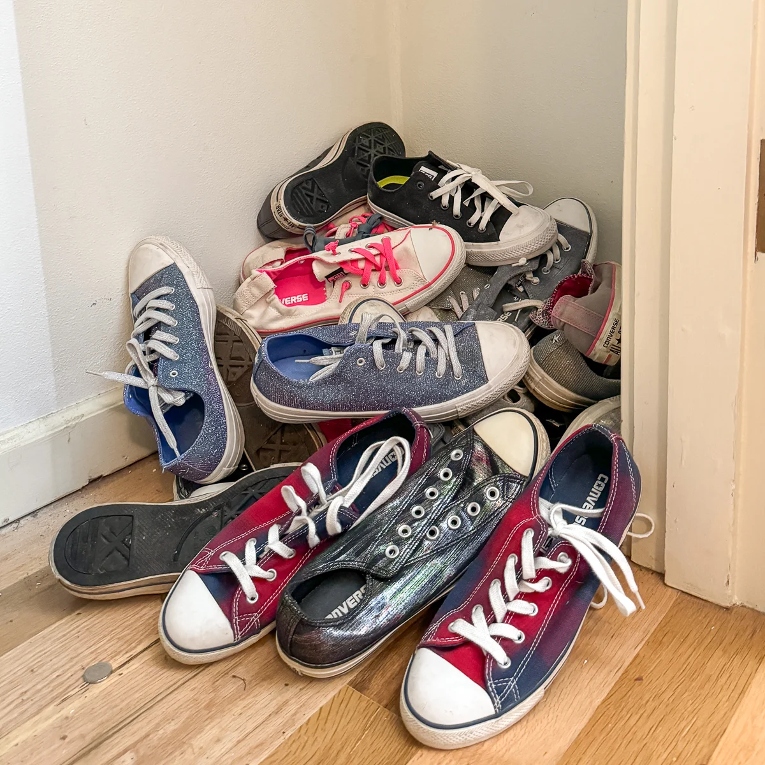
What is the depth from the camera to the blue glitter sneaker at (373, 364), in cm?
102.7
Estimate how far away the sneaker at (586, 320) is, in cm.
105.4
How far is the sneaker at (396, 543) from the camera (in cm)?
83.7
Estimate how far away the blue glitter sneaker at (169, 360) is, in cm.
111.9
